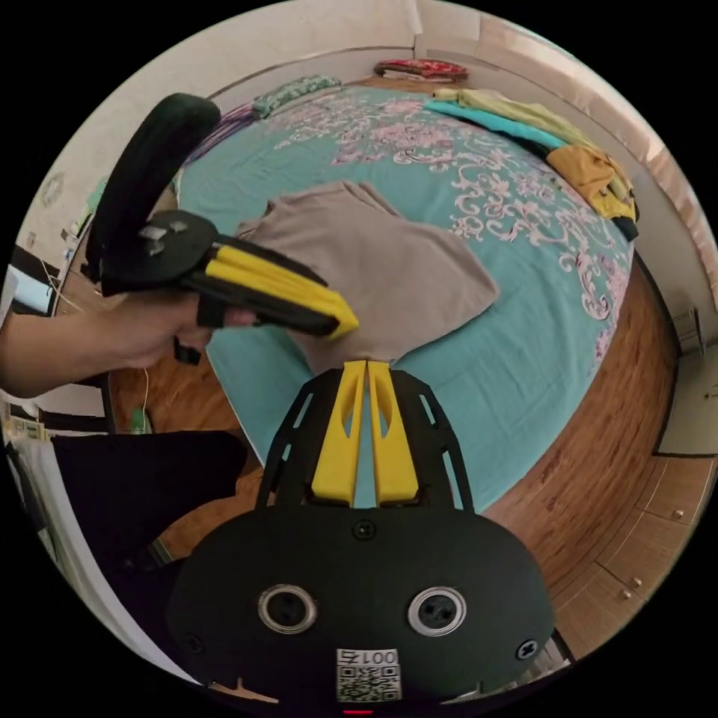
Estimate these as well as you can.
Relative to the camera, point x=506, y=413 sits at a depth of 19.6 centimeters.
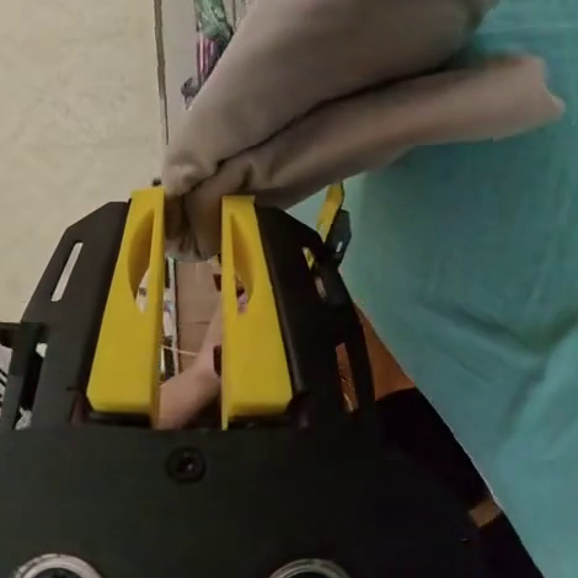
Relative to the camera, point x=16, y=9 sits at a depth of 95.8 centimeters.
